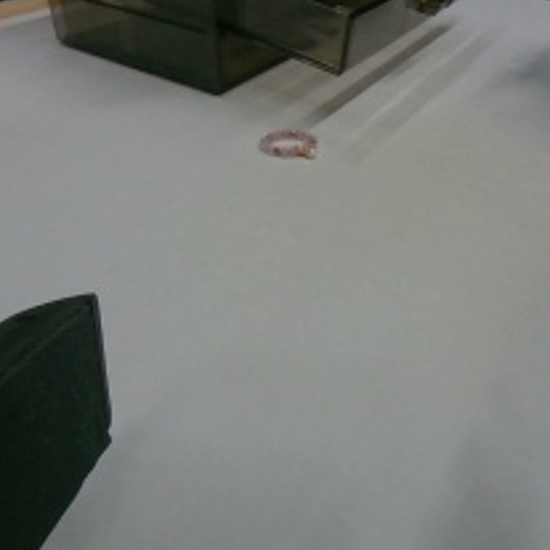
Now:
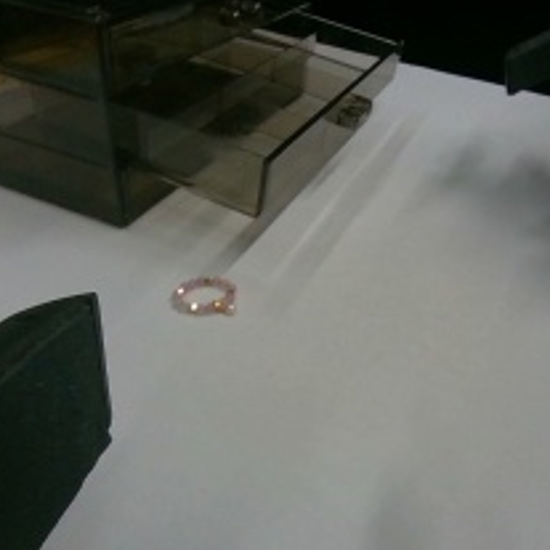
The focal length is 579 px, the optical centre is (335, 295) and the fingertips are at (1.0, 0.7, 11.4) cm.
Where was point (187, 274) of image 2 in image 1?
[274, 128]
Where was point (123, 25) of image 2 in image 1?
out of view
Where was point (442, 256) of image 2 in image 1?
[511, 129]
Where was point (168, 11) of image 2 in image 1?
out of view
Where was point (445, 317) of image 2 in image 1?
[509, 174]
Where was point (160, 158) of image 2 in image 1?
[256, 24]
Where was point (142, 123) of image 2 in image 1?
out of view
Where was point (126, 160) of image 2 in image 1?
[225, 26]
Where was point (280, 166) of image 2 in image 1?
[363, 24]
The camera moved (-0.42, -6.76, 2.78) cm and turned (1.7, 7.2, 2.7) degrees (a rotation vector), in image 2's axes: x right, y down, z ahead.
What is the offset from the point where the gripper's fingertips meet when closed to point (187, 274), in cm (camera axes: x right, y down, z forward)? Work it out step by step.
Match in image 1: (274, 128)
Lens distortion: small
With the camera's turn undone = (274, 128) rotated by (-1.7, -7.2, -2.7) degrees = (192, 148)
Disparity in y = 148 - 274 = -126 px
Pixels from centre = 148 - 295 = -147 px
Depth = (focal length * move down - pixels from centre * move ahead) / disparity = (579 * (-6.76) - (-147) * 2.78) / (-126) = (-3914.04 - (-408.66)) / (-126) = -3505.38 / (-126) = 27.8 cm
Right of the camera = (x - centre x) * depth / focal length = (187 - 335) * 27.8 / 579 = -7.1 cm
Down from the camera = (y - centre y) * depth / focal length = (274 - 295) * 27.8 / 579 = -1.0 cm
From the fingertips = (right, down, depth) - fingertips = (-7.1, -1.0, 27.8) - (1.0, 0.7, 11.4) = (-8.1, -1.7, 16.4) cm
If I closed now, would that point be between the fingertips? no
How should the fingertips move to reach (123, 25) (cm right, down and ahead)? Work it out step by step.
Match in image 1: out of view, so can't triangulate
Depth: about 25.1 cm
Right of the camera = (x - centre x) * depth / focal length = (123 - 335) * 25.1 / 579 = -9.2 cm
Down from the camera = (y - centre y) * depth / focal length = (25 - 295) * 25.1 / 579 = -11.7 cm
From the fingertips = (right, down, depth) - fingertips = (-9.2, -11.7, 25.1) - (1.0, 0.7, 11.4) = (-10.2, -12.4, 13.7) cm
If I closed now, would that point be between the fingertips? no
